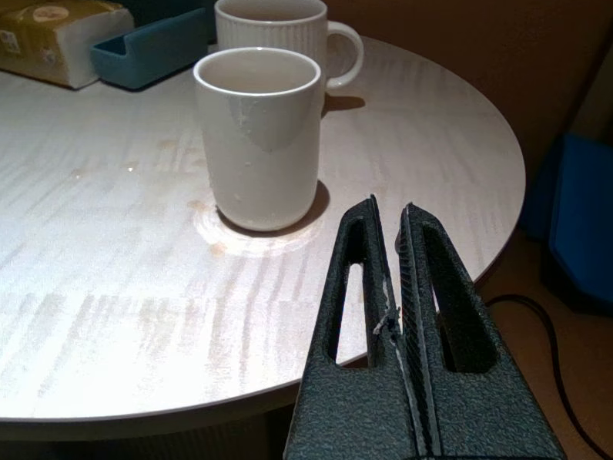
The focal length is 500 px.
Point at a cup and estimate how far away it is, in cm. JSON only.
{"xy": [290, 29], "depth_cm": 38.3}
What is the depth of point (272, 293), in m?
0.290
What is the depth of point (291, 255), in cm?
31.7
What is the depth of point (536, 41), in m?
0.740
